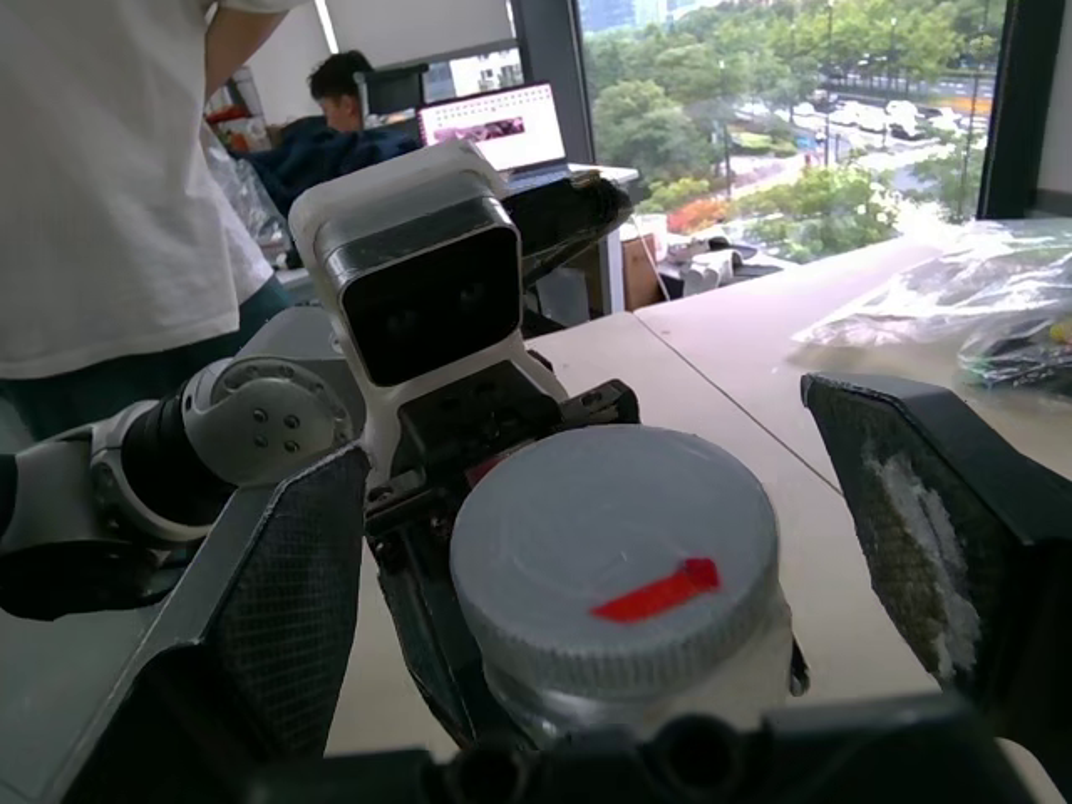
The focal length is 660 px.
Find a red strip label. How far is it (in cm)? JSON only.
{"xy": [642, 603], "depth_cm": 7.7}
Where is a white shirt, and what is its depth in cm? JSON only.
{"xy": [128, 258], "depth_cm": 85.7}
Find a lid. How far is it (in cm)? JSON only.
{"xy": [615, 545], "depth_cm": 8.5}
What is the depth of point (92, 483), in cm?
26.1
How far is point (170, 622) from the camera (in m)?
0.06
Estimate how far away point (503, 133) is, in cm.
151.1
